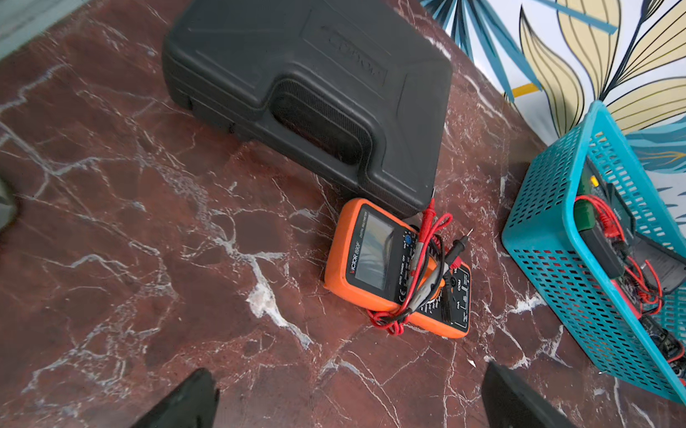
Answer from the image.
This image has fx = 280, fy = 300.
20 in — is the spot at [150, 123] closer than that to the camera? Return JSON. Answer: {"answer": true}
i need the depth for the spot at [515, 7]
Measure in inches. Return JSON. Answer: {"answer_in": 16.1}
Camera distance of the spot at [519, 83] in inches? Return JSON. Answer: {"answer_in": 19.2}
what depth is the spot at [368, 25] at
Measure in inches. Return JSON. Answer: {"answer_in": 10.5}
